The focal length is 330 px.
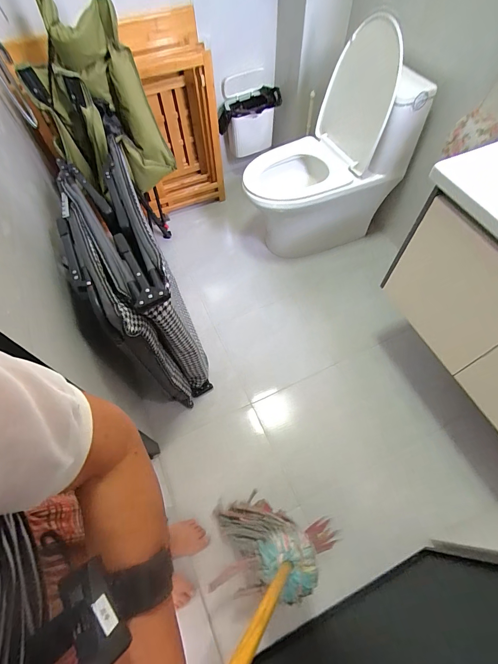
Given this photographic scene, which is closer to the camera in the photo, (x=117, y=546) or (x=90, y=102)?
(x=117, y=546)

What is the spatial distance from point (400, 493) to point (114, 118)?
1.947m

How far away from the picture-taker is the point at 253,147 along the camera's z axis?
210.8cm

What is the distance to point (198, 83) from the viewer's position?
1.679 meters

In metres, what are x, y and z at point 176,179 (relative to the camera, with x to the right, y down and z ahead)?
(-0.463, -0.970, 2.062)

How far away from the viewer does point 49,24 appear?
4.210ft

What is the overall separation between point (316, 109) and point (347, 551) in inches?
75.49

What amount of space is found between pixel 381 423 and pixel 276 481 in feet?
1.543

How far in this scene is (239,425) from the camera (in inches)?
51.81

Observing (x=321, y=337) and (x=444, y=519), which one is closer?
(x=444, y=519)

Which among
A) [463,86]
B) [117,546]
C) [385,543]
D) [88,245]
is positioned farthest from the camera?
[463,86]

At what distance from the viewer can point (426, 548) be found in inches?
40.96

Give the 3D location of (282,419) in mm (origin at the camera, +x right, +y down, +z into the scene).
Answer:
(135, 354, 1310)

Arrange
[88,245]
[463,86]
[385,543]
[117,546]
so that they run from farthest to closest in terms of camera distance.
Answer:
[463,86] → [385,543] → [88,245] → [117,546]

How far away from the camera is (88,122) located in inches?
46.78

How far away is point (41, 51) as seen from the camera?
4.138ft

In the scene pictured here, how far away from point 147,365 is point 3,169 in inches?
37.07

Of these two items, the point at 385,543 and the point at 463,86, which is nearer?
the point at 385,543

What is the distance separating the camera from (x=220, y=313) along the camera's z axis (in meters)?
1.699

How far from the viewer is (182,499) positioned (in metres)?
1.189

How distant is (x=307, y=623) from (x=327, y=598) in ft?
0.288

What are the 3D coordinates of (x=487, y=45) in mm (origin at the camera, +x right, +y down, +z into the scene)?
(801, -963, 1089)

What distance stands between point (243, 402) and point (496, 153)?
3.695 feet
